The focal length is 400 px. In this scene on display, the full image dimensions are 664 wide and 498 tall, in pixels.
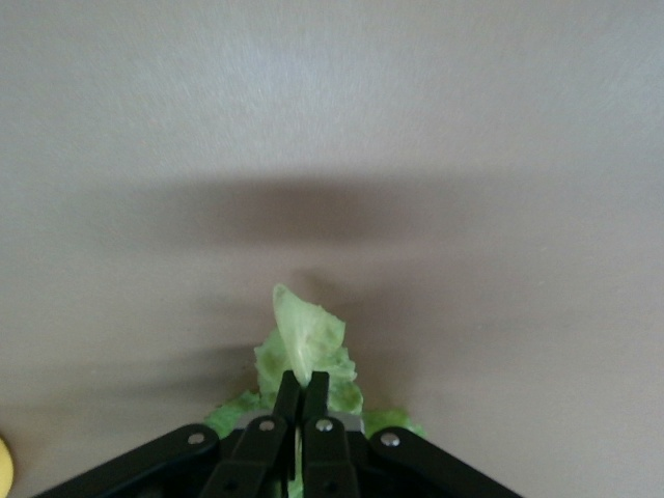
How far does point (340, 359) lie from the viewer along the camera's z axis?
0.174 meters

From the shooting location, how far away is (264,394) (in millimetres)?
175

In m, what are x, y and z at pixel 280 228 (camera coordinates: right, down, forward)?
(-0.023, -0.010, 0.174)

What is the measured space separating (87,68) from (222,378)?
14.2 centimetres

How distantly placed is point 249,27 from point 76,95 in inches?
2.86

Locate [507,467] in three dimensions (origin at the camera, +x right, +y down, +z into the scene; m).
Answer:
(0.095, 0.118, 0.217)

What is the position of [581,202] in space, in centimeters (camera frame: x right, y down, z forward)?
(11.3, -2.2, 18.3)

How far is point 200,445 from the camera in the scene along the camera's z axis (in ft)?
0.353

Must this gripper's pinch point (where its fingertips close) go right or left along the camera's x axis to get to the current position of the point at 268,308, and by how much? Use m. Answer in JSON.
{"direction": "left", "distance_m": 0.019}

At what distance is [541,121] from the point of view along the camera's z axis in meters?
0.172

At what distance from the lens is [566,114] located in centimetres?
17.2

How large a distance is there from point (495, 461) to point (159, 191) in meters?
0.217

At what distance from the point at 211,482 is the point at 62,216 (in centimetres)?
13.3

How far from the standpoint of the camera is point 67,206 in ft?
0.541

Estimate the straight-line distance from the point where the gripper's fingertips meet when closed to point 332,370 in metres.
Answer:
0.015

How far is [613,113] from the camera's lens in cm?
17.4

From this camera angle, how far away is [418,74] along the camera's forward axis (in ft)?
0.536

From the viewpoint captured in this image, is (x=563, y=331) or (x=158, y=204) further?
(x=563, y=331)

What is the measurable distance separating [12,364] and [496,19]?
25.6 cm

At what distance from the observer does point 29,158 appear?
0.159 m

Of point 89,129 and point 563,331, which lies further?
point 563,331

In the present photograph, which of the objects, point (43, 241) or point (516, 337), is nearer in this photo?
point (43, 241)

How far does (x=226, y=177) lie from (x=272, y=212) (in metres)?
0.024

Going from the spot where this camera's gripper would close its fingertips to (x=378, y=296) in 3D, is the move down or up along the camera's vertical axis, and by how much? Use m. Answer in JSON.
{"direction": "up", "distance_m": 0.039}

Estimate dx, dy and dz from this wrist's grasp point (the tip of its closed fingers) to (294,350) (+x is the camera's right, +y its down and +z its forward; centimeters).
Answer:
(-0.5, -2.1, -0.6)
